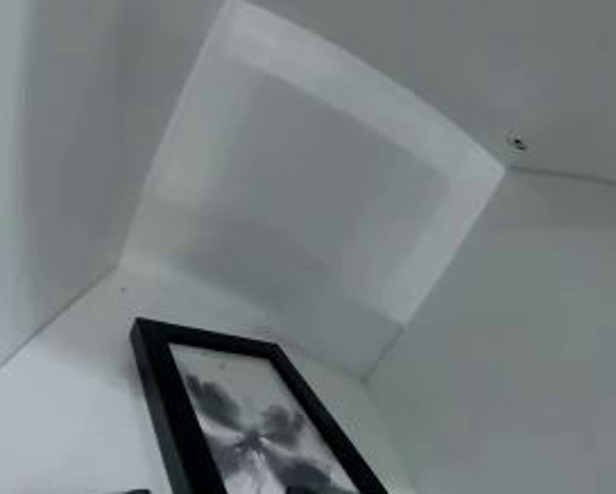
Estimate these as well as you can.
The shelf at pixel [7, 152] sits 0.073 metres from the camera.
Of the surface at [211, 87] and the surface at [492, 377], nearest the camera position is the surface at [492, 377].
The surface at [433, 465] sits 0.192 metres from the camera.
Judging by eye, the surface at [286, 30] is 0.245 metres from the camera.
In this image, the depth of the surface at [109, 388] is roughly 0.129 metres.
The distance of the surface at [433, 465] from the shelf at pixel [7, 152] is about 0.264 metres.
The real-world distance between the surface at [286, 30] and the surface at [492, 377] is approximately 0.273 metres.
Given the surface at [372, 218] and the surface at [112, 155], the farther one from the lens is the surface at [372, 218].
